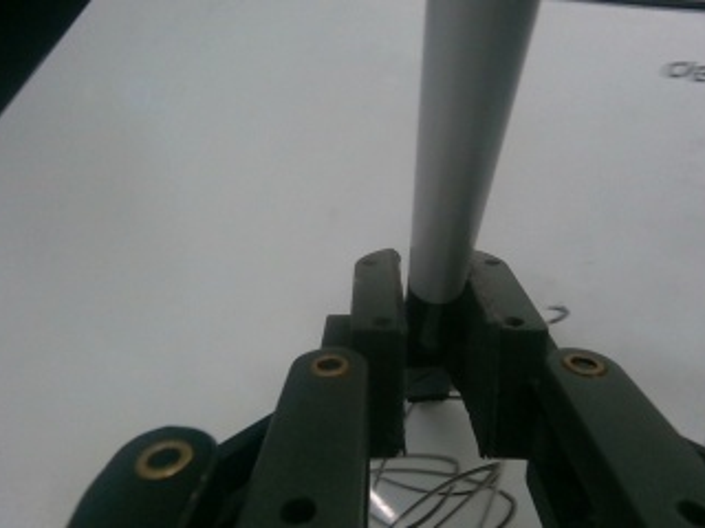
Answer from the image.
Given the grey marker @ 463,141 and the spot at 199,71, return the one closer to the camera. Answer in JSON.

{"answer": "grey marker @ 463,141"}

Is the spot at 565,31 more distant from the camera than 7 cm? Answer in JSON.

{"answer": true}

